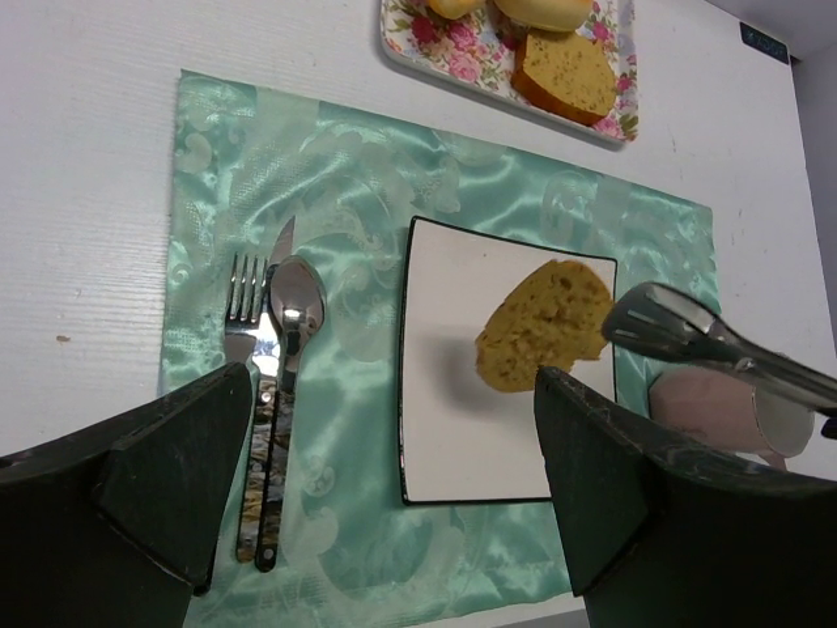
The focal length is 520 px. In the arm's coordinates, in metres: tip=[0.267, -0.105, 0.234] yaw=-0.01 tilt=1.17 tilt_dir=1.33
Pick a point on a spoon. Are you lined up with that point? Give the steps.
Spoon: at (297, 293)
Going straight down, the gripper lands at: (252, 409)
Error right in the image ≈ 0.024 m
Error up in the image ≈ 0.081 m
Image right, in the arm's axes = (cos(yaw), sin(yaw)) = (cos(-0.01), sin(-0.01)) = (1.000, -0.010)
Image up, in the arm's axes = (-sin(yaw), cos(yaw)) = (0.010, 1.000)
Move = error right × image right + error up × image up = 0.024 × (1.000, -0.010) + 0.081 × (0.010, 1.000) = (0.025, 0.081) m
Target = tip + move = (0.267, -0.105) + (0.025, 0.081) = (0.292, -0.024) m
Distance to move = √(0.025² + 0.081²) = 0.085 m
Lined up (within 0.02 m)? 0.085 ≥ 0.02, so no
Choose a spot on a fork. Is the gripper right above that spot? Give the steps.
Fork: at (251, 334)
Going straight down, the gripper lands at: (252, 409)
Error right in the image ≈ -0.005 m
Error up in the image ≈ 0.050 m
Image right, in the arm's axes = (cos(yaw), sin(yaw)) = (cos(-0.01), sin(-0.01)) = (1.000, -0.010)
Image up, in the arm's axes = (-sin(yaw), cos(yaw)) = (0.010, 1.000)
Move = error right × image right + error up × image up = -0.005 × (1.000, -0.010) + 0.050 × (0.010, 1.000) = (-0.005, 0.050) m
Target = tip + move = (0.267, -0.105) + (-0.005, 0.050) = (0.262, -0.055) m
Distance to move = √((-0.005)² + 0.050²) = 0.050 m
Lined up (within 0.02 m)? 0.050 ≥ 0.02, so no
